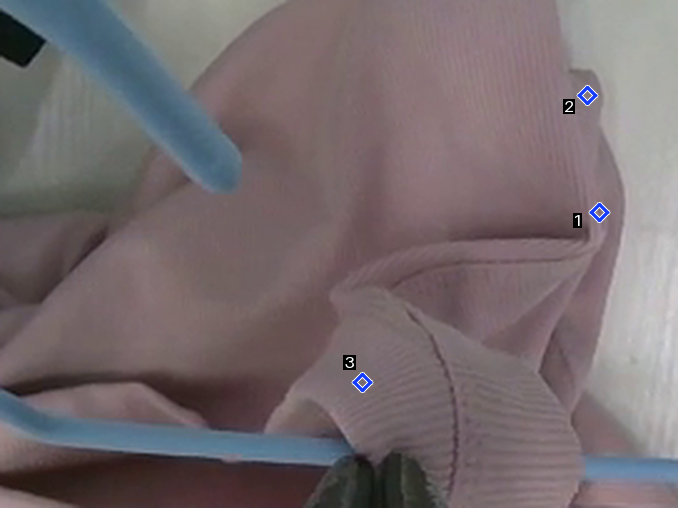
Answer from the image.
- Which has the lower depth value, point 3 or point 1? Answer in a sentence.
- Between point 3 and point 1, the one closer to the camera is point 3.
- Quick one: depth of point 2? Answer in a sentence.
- The camera's distance to point 2 comes out to 247mm.
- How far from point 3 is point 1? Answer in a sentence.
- The vector from point 1 to point 3 has a length of 107mm.
